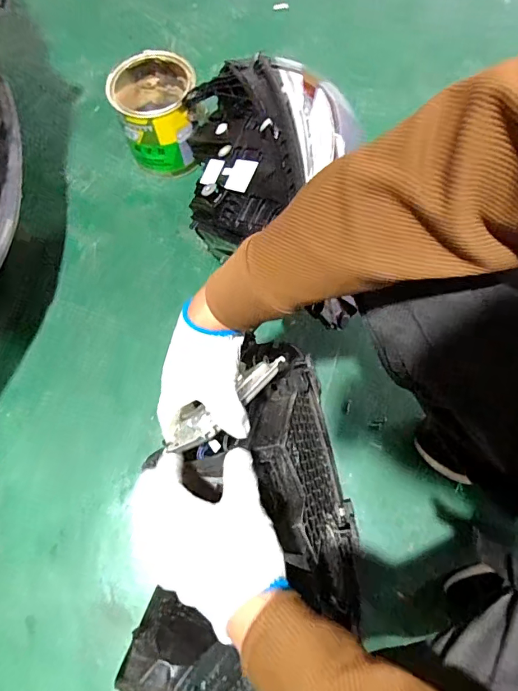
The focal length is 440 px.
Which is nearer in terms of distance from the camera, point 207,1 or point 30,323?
point 30,323

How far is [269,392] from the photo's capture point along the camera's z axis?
581mm

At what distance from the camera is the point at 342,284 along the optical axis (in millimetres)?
349

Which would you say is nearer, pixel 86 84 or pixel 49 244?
pixel 49 244

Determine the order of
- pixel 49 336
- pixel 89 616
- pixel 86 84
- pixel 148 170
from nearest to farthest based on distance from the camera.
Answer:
1. pixel 89 616
2. pixel 49 336
3. pixel 148 170
4. pixel 86 84

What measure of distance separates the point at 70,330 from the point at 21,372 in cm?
10.8

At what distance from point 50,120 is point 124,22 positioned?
1.146ft

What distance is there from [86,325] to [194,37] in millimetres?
744

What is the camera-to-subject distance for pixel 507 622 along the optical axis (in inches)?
14.05

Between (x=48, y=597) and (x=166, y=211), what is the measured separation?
68.0cm

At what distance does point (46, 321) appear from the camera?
78.7 cm

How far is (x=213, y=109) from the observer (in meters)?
0.821

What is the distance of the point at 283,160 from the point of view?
1.843 ft

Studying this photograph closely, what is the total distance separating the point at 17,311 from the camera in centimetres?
77.7

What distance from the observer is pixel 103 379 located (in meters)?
0.750

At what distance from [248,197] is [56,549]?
60.2cm

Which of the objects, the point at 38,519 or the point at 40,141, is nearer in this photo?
the point at 38,519

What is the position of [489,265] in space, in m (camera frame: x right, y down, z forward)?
(0.163, -0.057, 0.311)

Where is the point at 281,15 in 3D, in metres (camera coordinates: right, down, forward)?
(0.054, -0.780, 1.038)

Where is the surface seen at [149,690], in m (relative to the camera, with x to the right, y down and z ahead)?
(-0.097, 0.307, 0.390)

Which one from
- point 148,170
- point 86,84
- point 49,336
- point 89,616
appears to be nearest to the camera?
point 89,616

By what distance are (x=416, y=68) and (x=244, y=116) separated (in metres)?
0.546

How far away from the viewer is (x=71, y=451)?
713 mm
